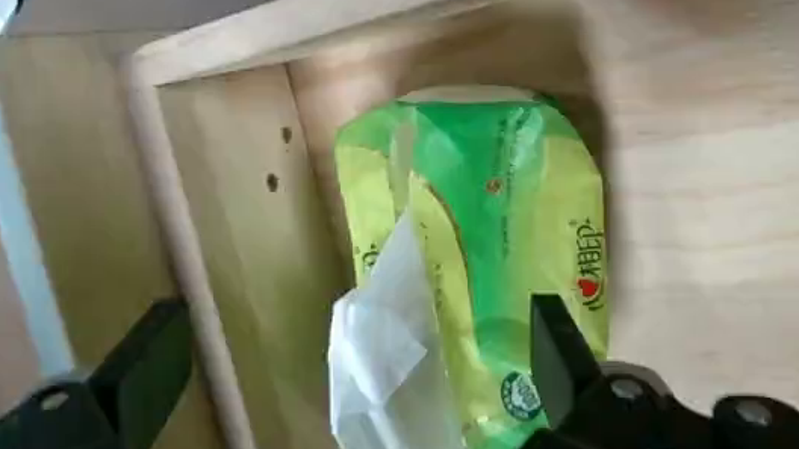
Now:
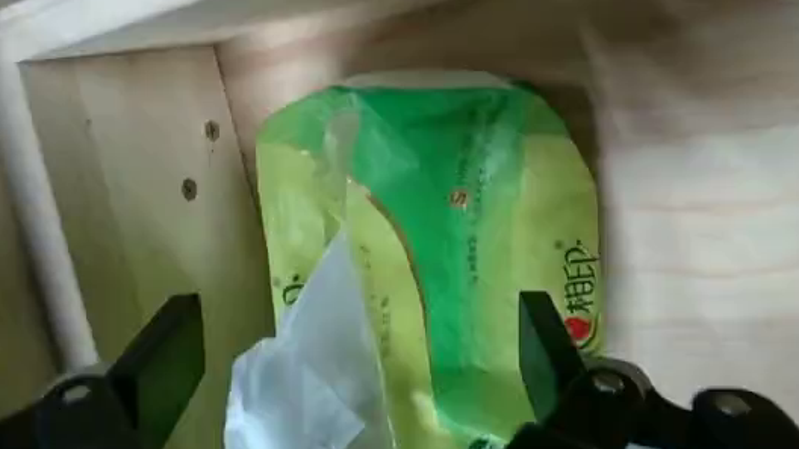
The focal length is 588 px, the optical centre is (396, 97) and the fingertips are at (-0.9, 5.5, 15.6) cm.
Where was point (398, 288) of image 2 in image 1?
[448, 256]
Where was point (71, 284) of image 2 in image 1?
[197, 257]
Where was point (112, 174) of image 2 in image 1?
[219, 171]
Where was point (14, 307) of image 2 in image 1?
[156, 275]
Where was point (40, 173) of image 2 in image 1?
[172, 171]
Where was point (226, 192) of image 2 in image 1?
[298, 184]
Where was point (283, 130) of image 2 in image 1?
[357, 135]
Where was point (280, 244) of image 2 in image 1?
[360, 222]
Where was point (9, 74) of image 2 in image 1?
[149, 94]
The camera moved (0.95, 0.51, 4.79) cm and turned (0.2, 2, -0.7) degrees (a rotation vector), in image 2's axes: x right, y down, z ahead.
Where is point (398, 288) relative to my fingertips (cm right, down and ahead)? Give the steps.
In image 1: (448, 256)
Lens distortion: small
Without the rotation = (448, 256) rotated by (-0.2, -2, 0.7) degrees = (425, 258)
Disparity in y = 258 - 288 = -30 px
Pixels from centre = 258 - 97 = 161 px
Depth = (focal length * move down - pixels from centre * move ahead) / disparity = (588 * 0.51 - 161 * 4.79) / (-30) = (299.88 - 771.19) / (-30) = -471.31 / (-30) = 15.7 cm
Right of the camera = (x - centre x) * depth / focal length = (398 - 396) * 15.7 / 588 = 0.1 cm
Down from the camera = (y - centre y) * depth / focal length = (288 - 97) * 15.7 / 588 = 5.1 cm
From the fingertips = (right, down, depth) - fingertips = (0.1, 5.1, 15.7) - (-0.9, 5.5, 15.6) = (1.0, -0.4, 0.1) cm
Between the fingers? yes
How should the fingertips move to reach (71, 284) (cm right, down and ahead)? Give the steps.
In image 1: (197, 257)
Lens distortion: small
Without the rotation = (197, 257) rotated by (-0.2, -2, 0.7) degrees = (172, 259)
Disparity in x = 172 - 71 = 101 px
Pixels from centre = 172 - 396 = -224 px
Depth = (focal length * move right - pixels from centre * move ahead) / disparity = (588 * 0.95 - (-224) * 4.79) / 101 = (558.6 - (-1072.96)) / 101 = 1631.56 / 101 = 16.2 cm
Right of the camera = (x - centre x) * depth / focal length = (71 - 396) * 16.2 / 588 = -9.0 cm
Down from the camera = (y - centre y) * depth / focal length = (284 - 97) * 16.2 / 588 = 5.2 cm
From the fingertips = (right, down, depth) - fingertips = (-9.0, 5.2, 16.2) - (-0.9, 5.5, 15.6) = (-8.1, -0.3, 0.6) cm
Between the fingers? no
